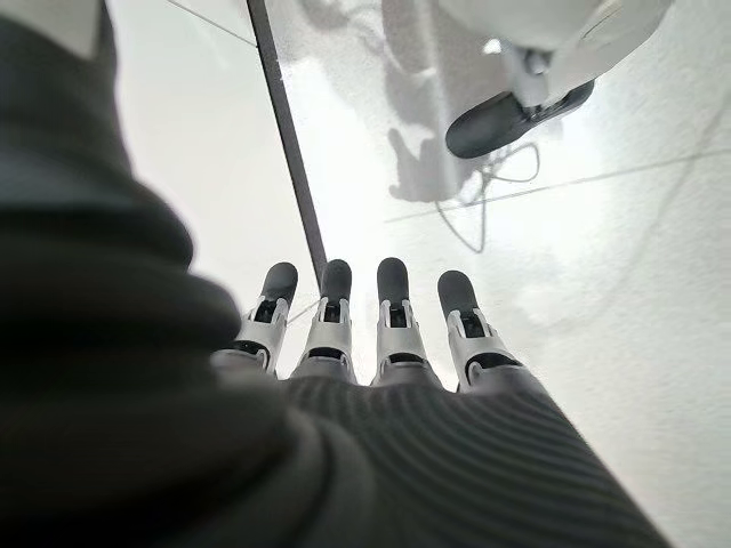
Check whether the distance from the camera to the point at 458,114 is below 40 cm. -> No
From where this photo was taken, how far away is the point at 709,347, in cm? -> The distance between the lens and the point at 709,347 is 45.4 cm.
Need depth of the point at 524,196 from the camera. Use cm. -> Seen from the camera, the point at 524,196 lies at a depth of 49.2 cm.
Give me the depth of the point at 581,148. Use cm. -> Seen from the camera, the point at 581,148 lies at a depth of 45.9 cm.
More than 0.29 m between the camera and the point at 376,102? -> Yes
